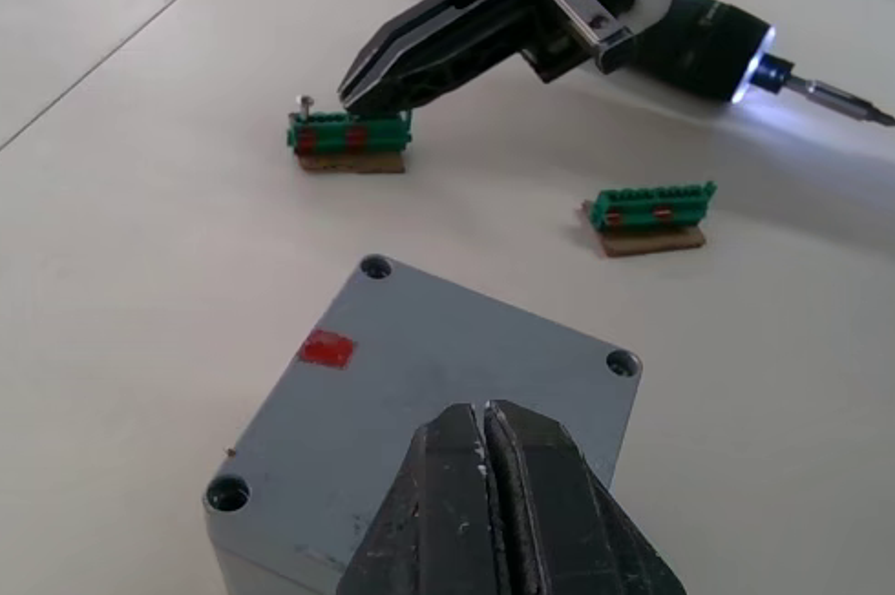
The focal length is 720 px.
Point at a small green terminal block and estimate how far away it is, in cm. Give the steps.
Position in the image: (673, 205)
Edge pixels: (588, 213), (706, 203)
Size in pixels = sqrt((706 - 588)^2 + (213 - 203)^2) = 118 px
Physical size: about 4.5 cm
Distance from the camera = focal length * physical size / size in pixels = 720 * 4.5 / 118 = 27.5 cm
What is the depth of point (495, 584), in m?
0.063
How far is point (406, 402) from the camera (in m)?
0.155
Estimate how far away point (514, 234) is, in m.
0.279
